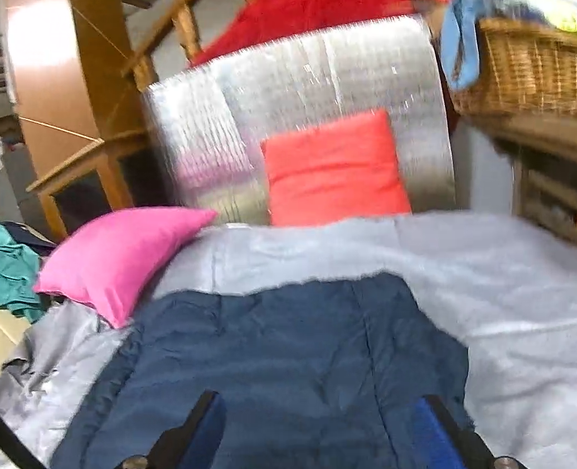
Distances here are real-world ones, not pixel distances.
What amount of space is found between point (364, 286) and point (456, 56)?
58.8 cm

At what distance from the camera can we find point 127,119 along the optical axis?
112.7cm

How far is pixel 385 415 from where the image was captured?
296 mm

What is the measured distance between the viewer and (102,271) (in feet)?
2.21

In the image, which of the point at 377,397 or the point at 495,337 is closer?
the point at 377,397

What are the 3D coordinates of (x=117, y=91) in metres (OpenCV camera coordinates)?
(-0.642, -0.566, 1.105)

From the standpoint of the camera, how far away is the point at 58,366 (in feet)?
1.99

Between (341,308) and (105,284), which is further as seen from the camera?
(105,284)

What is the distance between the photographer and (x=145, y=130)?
3.928 feet

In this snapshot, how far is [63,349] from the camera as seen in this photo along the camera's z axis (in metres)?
0.65

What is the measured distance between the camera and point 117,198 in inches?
42.03

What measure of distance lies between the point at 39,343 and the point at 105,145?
2.140 ft

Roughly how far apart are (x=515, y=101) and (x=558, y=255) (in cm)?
36.2

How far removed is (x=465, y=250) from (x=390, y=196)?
0.36 metres

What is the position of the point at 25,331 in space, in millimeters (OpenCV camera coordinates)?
(-699, 210, 675)

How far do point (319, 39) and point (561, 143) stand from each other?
0.79m

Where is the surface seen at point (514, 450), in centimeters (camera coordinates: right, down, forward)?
(21.4, 19.4, 22.2)

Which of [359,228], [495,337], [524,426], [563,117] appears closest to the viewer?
[524,426]

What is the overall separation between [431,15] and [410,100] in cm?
31.0

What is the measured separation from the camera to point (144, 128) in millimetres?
1197

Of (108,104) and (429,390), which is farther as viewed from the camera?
(108,104)

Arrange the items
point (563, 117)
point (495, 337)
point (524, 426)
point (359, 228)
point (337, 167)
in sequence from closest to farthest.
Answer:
point (524, 426), point (495, 337), point (563, 117), point (359, 228), point (337, 167)

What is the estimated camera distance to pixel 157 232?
78.4cm
